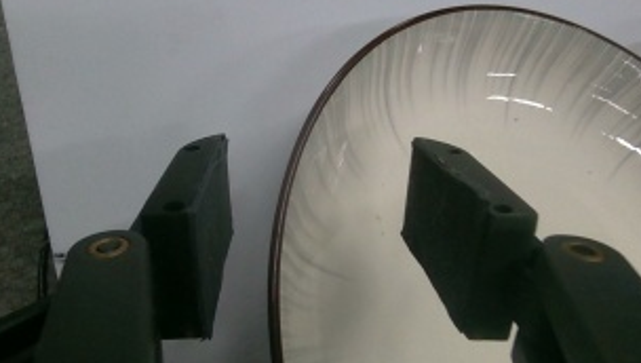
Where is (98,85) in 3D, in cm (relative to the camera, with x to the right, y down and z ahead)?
(-5.9, -2.6, 11.8)

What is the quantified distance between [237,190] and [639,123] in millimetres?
141

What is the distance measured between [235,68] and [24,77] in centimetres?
5.6

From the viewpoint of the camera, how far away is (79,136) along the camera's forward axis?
11.2 centimetres

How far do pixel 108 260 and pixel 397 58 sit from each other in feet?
0.304

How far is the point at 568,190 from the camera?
161 millimetres

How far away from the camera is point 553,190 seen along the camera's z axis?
15.8 cm

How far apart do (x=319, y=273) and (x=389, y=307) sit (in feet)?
0.074

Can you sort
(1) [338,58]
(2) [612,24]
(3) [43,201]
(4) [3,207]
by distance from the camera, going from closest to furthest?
(3) [43,201] → (1) [338,58] → (2) [612,24] → (4) [3,207]

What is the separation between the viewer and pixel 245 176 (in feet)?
0.413

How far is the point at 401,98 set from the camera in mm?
134

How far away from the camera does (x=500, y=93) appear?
15.5 centimetres

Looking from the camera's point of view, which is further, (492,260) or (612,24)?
(612,24)

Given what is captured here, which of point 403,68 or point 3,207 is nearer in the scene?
point 403,68

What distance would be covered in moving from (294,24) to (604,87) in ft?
0.353

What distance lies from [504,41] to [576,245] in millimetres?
93

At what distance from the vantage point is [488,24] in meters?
0.141

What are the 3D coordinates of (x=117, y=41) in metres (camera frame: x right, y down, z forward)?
(-0.057, -0.039, 0.124)

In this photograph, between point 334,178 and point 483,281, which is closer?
point 483,281

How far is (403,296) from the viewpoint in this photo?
0.404 feet

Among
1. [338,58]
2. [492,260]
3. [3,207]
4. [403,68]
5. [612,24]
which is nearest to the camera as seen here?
[492,260]

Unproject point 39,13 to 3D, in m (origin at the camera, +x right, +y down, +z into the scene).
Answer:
(-0.076, -0.045, 0.118)

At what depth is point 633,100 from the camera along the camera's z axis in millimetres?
164
